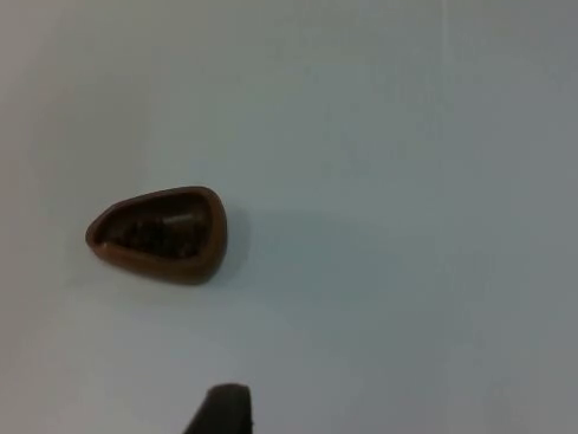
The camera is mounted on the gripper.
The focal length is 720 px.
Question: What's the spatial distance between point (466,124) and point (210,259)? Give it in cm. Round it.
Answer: about 24 centimeters

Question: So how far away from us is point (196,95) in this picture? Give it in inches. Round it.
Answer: about 24 inches

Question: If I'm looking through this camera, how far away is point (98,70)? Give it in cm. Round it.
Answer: about 64 centimeters

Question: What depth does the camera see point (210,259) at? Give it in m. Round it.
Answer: about 0.47 meters

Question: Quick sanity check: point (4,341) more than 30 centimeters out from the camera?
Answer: yep

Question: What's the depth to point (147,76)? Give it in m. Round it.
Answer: about 0.63 meters

